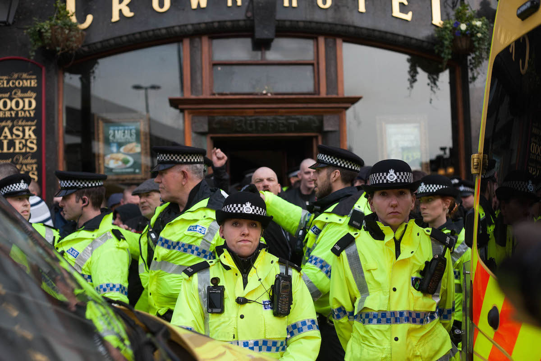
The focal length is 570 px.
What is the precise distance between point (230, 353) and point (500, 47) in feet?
6.02

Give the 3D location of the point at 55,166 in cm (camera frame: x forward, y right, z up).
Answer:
(827, -311, 20)

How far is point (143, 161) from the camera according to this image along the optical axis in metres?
8.51

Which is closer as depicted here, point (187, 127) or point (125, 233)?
point (125, 233)

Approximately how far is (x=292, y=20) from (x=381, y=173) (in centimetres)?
563

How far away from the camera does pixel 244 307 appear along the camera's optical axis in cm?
304

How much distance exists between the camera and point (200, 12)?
8.40 metres

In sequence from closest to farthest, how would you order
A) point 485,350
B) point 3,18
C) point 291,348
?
1. point 485,350
2. point 291,348
3. point 3,18

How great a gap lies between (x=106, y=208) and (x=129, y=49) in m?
4.49

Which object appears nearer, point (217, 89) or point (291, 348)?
point (291, 348)

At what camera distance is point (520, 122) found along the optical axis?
93.4 inches

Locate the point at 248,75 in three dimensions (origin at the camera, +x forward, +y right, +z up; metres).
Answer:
(8.52, -0.33, 1.56)

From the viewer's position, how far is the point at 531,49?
2.29 metres

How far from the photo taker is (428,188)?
16.0 ft

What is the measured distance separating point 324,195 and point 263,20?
4.62 m

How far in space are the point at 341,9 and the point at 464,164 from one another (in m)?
2.97

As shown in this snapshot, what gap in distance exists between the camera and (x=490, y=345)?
235 centimetres

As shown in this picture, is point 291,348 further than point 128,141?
No

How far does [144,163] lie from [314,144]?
102 inches

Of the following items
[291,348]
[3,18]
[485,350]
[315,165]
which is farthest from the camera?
[3,18]

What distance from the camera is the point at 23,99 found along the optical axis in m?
8.26

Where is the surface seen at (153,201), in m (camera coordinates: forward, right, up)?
(6.04, -1.23, -0.23)

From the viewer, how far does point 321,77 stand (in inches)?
335
